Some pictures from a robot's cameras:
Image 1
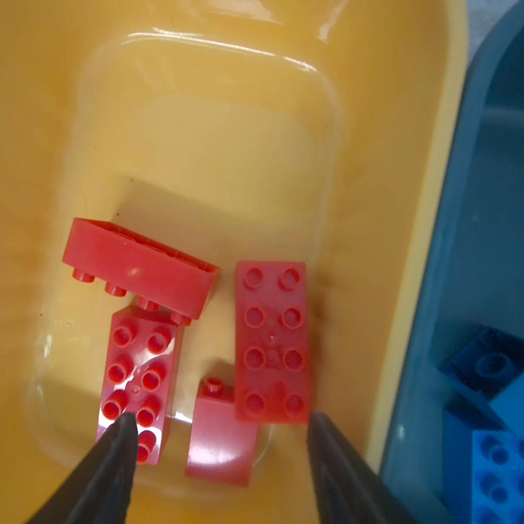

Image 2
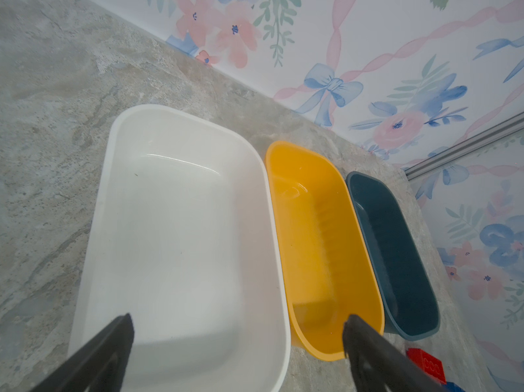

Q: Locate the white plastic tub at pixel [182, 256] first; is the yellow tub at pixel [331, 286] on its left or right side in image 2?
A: right
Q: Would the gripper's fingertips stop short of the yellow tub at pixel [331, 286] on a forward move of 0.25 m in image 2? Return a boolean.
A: false
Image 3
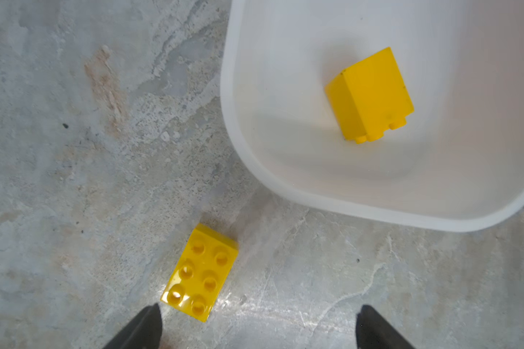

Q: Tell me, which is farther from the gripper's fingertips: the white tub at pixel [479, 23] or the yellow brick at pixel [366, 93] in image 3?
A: the white tub
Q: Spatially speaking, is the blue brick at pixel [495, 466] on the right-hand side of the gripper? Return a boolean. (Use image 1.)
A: true
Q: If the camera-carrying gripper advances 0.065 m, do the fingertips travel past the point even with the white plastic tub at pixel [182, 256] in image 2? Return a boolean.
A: false
